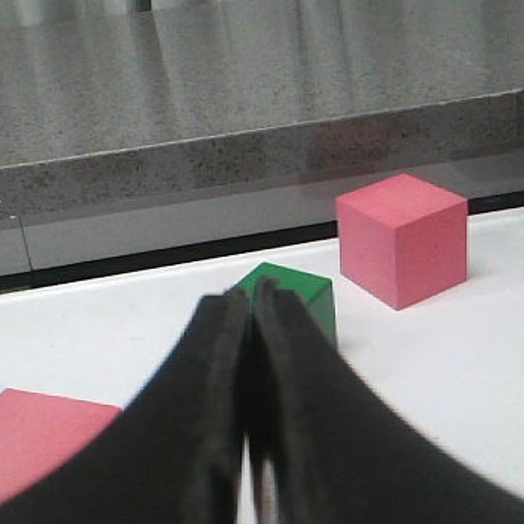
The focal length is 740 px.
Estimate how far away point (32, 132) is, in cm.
58.1
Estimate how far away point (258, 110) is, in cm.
56.5
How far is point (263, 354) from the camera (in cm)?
10.3
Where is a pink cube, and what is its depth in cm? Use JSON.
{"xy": [402, 225], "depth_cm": 44.9}
